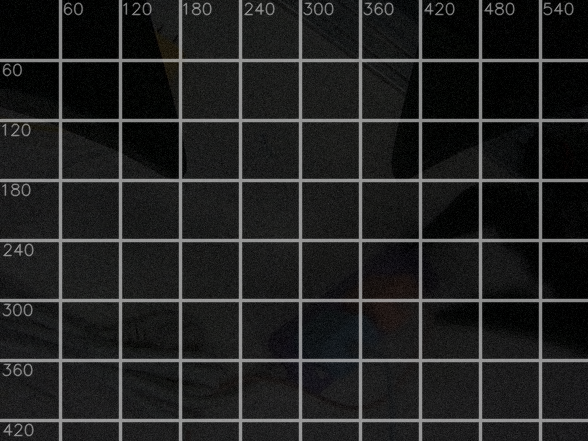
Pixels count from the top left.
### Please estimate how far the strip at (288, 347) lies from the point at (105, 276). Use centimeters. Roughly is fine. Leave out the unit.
14

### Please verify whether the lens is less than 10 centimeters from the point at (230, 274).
nope

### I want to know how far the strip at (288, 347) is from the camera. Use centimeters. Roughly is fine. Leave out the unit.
26

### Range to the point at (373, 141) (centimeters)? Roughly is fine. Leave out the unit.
36

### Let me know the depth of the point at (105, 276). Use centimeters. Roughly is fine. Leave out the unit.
25

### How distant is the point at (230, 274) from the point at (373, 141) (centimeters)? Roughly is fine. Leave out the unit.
19

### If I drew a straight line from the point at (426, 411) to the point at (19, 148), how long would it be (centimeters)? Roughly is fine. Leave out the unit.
40

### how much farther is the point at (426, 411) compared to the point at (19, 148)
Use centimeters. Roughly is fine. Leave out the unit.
10

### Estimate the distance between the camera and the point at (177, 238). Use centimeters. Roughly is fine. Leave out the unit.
27

